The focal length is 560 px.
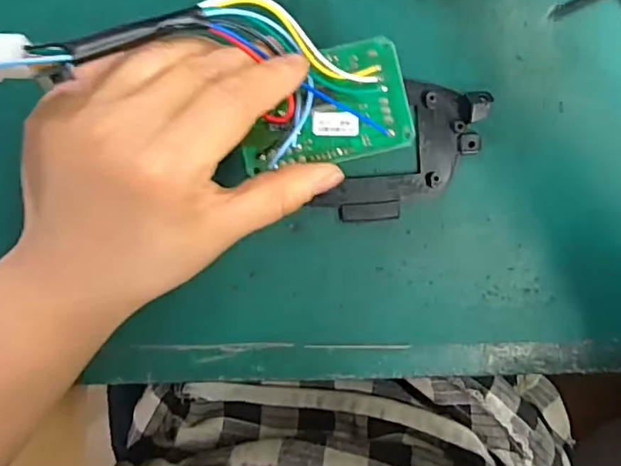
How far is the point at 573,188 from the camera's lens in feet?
0.963

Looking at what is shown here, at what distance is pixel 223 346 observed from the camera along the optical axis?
0.296 meters

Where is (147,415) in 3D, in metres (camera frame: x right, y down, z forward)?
(-0.113, 0.127, 0.421)

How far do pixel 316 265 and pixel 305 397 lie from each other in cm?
17.3

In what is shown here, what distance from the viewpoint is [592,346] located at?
307 mm

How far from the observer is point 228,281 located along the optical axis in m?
0.292

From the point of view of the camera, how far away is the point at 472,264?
295 mm

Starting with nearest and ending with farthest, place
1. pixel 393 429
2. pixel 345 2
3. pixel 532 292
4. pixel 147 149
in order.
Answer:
pixel 147 149, pixel 345 2, pixel 532 292, pixel 393 429

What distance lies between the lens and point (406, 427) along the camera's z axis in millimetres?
398

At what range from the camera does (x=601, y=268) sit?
0.302m

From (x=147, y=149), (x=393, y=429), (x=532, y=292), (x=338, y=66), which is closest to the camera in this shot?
(x=147, y=149)

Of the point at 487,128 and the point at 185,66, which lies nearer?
the point at 185,66

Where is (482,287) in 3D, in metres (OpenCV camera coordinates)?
(0.093, 0.028, 0.297)

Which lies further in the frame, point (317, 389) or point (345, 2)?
point (317, 389)

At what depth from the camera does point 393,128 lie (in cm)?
24.3

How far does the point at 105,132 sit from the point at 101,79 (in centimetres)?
2.5

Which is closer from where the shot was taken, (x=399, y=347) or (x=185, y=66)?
(x=185, y=66)

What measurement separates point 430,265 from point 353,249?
0.135 feet

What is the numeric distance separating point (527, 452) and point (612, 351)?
161 mm

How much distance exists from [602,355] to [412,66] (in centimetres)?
19.1

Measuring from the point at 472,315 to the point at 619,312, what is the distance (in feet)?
0.282

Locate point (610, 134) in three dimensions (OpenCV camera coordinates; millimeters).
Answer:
(163, -54, 287)

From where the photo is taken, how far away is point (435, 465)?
38.2 cm
